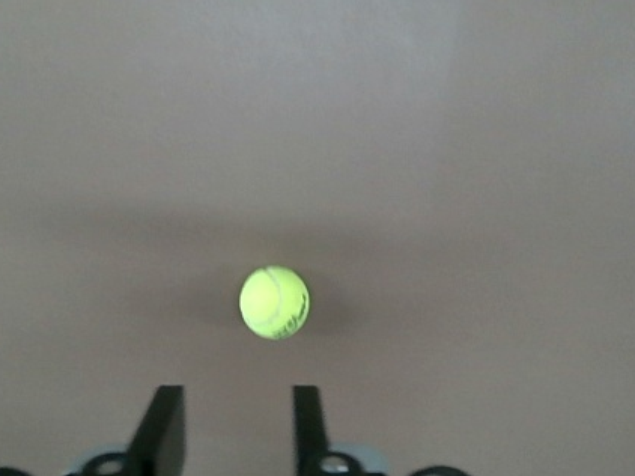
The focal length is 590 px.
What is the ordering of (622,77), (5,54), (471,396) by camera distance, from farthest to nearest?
(471,396), (622,77), (5,54)

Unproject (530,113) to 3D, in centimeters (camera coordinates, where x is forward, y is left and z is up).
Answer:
(54.5, -19.5, 11.5)

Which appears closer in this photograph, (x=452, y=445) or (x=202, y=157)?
(x=202, y=157)

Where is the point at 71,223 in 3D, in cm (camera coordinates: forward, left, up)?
(54.6, 23.7, 1.3)

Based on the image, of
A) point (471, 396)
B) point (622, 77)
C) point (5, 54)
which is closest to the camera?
point (5, 54)

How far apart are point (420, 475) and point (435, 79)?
46.7 centimetres

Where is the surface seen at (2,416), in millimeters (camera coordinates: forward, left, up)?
(582, 322, -182)

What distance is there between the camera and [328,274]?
22.49 inches

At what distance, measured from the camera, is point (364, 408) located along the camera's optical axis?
0.604m

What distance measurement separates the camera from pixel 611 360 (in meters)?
0.600

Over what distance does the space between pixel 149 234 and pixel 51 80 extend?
0.169 meters

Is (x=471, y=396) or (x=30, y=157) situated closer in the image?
(x=30, y=157)

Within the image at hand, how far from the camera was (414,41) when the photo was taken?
524 mm

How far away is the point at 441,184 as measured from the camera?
1.827 feet

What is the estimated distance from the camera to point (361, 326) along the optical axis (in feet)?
1.921

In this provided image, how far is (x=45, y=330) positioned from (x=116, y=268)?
0.097 metres

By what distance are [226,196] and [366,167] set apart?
13.5 cm

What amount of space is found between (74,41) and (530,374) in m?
0.541

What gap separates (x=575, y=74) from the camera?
21.26 inches

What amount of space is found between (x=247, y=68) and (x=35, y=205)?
24.2cm

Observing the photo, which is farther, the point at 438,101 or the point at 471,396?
the point at 471,396

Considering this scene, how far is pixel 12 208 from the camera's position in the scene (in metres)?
0.538

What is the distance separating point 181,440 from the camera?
165 mm
